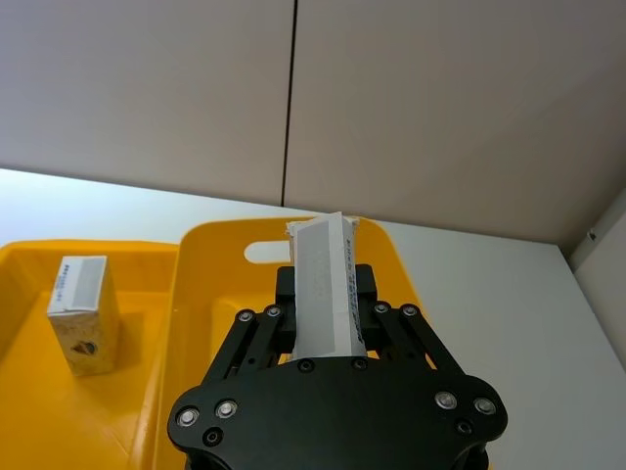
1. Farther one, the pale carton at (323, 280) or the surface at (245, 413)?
the pale carton at (323, 280)
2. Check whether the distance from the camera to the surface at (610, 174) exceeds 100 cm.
no
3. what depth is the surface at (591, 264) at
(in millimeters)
about 545 mm
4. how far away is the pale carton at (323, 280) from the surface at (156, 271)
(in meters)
about 0.298 m
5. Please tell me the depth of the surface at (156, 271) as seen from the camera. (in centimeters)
about 39.8 cm
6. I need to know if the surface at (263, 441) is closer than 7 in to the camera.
yes
